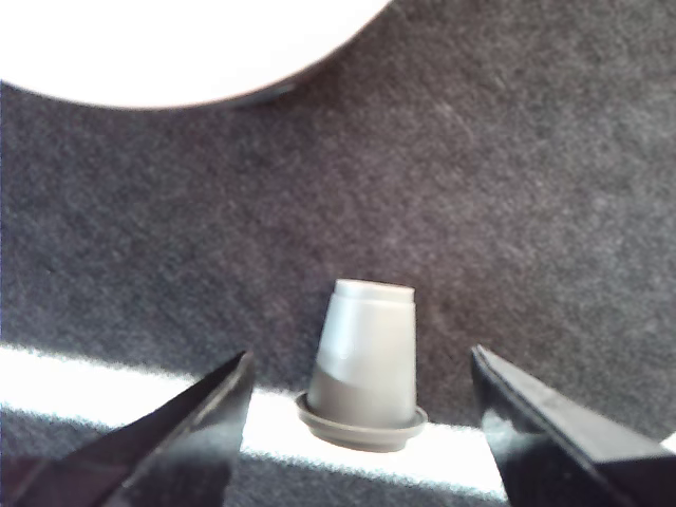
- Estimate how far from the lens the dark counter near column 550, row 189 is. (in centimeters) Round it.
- 14 cm.
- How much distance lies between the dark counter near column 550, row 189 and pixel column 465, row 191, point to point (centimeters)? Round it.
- 3 cm.
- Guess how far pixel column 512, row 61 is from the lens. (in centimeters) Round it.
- 13 cm.
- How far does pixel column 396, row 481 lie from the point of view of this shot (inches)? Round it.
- 6 in.
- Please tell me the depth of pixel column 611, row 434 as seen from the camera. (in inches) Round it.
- 3 in.
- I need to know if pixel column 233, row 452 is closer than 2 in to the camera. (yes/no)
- No.
